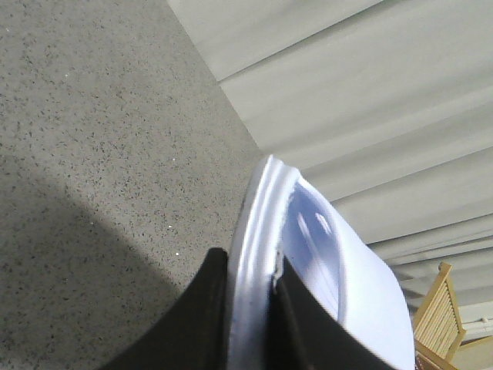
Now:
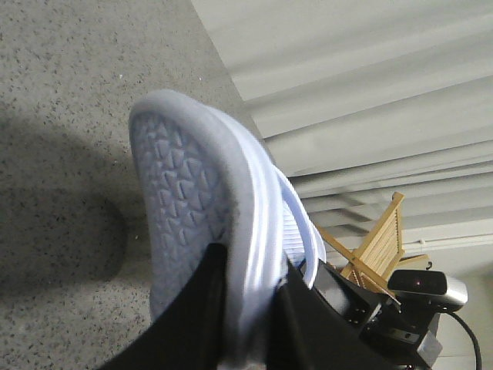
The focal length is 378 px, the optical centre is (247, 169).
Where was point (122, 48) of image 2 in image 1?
[175, 138]
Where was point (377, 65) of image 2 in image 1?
[398, 139]
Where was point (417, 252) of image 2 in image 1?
[481, 333]
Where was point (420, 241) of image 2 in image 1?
[482, 320]
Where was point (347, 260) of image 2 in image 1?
hidden
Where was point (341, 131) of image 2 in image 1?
[375, 202]
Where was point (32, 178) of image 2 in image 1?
[108, 236]
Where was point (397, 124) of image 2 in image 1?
[429, 192]
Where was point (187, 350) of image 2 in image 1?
on the gripper
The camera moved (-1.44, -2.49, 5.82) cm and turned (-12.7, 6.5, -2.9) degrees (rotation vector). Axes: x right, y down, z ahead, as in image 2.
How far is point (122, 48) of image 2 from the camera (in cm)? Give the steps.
Same point in image 1: (175, 138)
Lens distortion: small
With the camera's turn undone = (175, 138) rotated by (12.7, -6.5, 2.9) degrees = (129, 43)
Shift in x = 129 - 122 = 7 px, too small to triangulate
Depth by eye ≈ 34.7 cm
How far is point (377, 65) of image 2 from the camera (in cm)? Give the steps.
Same point in image 1: (398, 139)
Lens distortion: small
With the camera's turn undone = (398, 139) rotated by (12.7, -6.5, 2.9) degrees = (359, 61)
Shift in x = 359 - 377 = -18 px
Pixels from centre = 359 - 247 = 112 px
Depth = (focal length × move right - pixels from centre × move ahead) / shift = (378 × (-1.44) - 112 × 5.82) / (-18) = (-544.32 - 651.84) / (-18) = -1196.16 / (-18) = 66.5 cm
